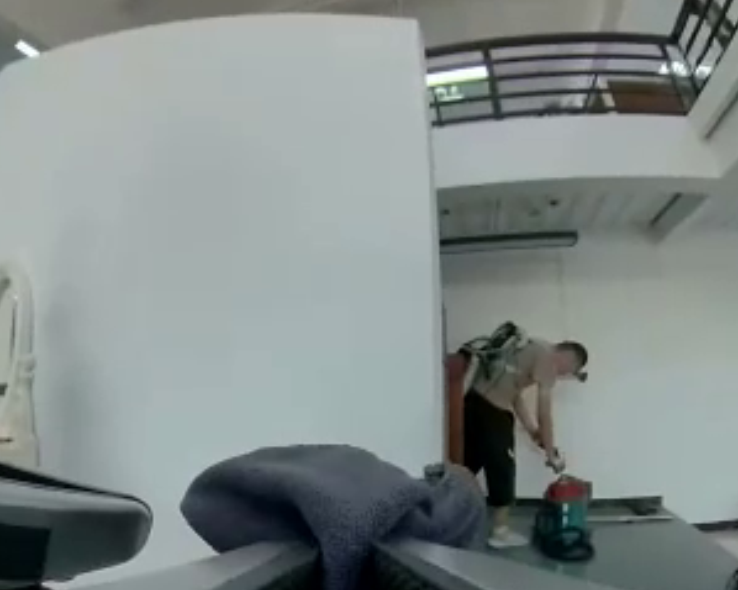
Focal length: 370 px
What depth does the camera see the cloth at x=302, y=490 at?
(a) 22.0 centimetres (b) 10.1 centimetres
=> b
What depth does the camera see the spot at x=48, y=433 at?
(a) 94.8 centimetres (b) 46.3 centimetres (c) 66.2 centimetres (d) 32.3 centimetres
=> a
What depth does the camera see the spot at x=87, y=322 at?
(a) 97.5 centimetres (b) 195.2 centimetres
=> a
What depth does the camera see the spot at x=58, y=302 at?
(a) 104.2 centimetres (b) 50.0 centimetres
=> a
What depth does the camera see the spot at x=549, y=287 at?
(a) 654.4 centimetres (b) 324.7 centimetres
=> b
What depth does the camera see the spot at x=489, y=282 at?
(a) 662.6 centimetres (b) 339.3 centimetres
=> b
